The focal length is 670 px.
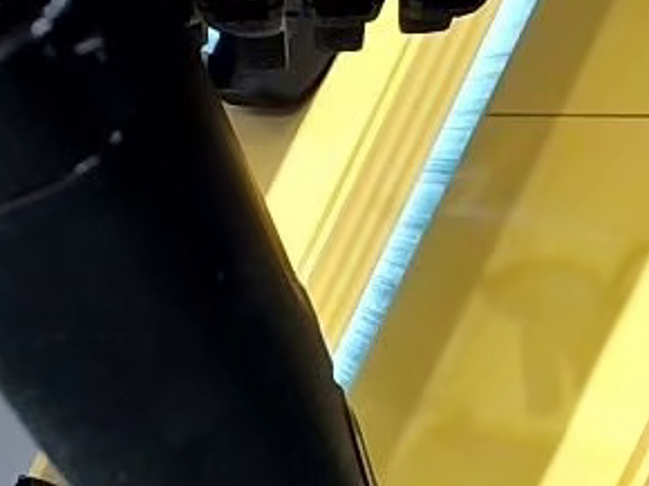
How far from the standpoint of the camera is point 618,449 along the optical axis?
0.53m

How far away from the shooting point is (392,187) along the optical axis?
1.315 feet

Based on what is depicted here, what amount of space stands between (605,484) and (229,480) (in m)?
0.53

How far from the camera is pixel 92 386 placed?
2.32 inches

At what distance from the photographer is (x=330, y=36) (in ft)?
0.44

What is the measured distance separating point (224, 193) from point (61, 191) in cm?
1.4

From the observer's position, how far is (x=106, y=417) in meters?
0.06

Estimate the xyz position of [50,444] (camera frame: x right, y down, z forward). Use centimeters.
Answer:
(-2.6, 1.9, 6.3)

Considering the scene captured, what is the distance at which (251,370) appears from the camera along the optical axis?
0.203 feet

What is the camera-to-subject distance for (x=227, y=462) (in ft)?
0.21

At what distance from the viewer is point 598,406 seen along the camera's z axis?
553 millimetres

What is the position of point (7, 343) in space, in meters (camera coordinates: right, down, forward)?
(-0.027, 0.009, 0.056)

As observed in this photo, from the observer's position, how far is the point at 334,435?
73mm

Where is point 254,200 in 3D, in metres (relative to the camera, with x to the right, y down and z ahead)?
(-0.007, -0.004, 0.064)
